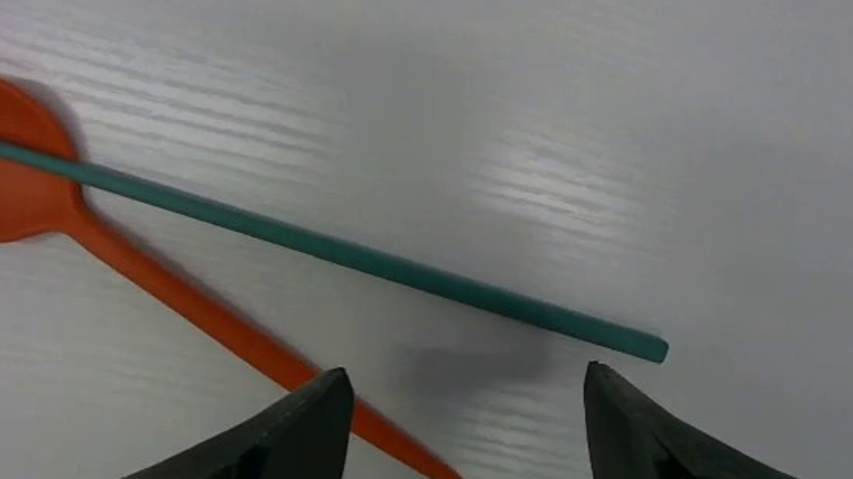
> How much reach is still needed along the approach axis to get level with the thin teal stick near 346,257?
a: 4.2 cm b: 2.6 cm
a
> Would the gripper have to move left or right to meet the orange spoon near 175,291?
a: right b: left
b
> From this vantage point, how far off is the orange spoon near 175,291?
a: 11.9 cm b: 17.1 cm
b
